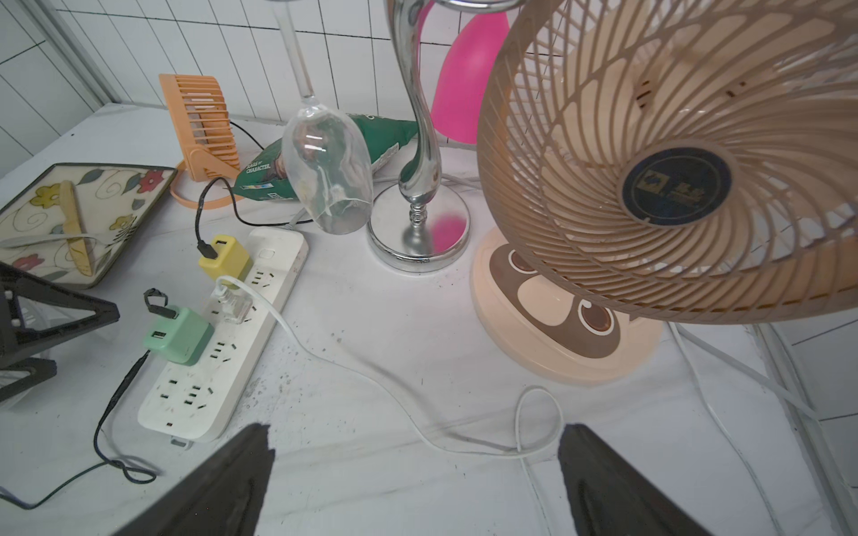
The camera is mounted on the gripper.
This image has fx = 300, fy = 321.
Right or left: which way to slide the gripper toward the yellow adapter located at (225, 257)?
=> The yellow adapter located at (225, 257)? left.
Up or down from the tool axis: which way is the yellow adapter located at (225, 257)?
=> To aim directly at the yellow adapter located at (225, 257), the end effector must shift, in its own frame, down.
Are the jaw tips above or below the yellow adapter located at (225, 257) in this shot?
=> The jaw tips appear below the yellow adapter located at (225, 257) in the shot.
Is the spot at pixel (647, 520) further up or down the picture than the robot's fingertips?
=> In the picture, the spot at pixel (647, 520) appears further down.
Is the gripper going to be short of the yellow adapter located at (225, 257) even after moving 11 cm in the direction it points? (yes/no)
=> yes
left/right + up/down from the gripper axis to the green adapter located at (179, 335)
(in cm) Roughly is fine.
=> The alignment correction needed for the green adapter located at (179, 335) in the end effector's frame is 22 cm to the left and 9 cm down.
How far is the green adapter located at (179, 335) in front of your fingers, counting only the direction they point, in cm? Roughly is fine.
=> 16 cm along the approach axis.
